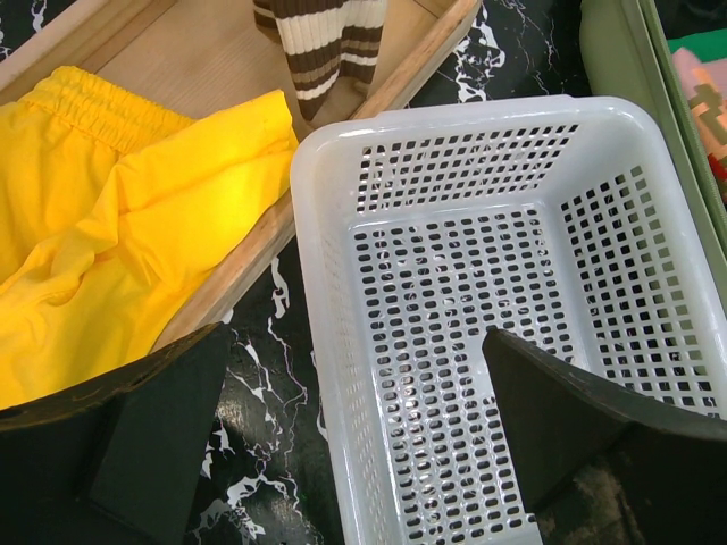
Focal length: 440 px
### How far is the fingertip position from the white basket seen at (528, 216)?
The fingertips are 297 mm from the white basket seen at (528, 216).

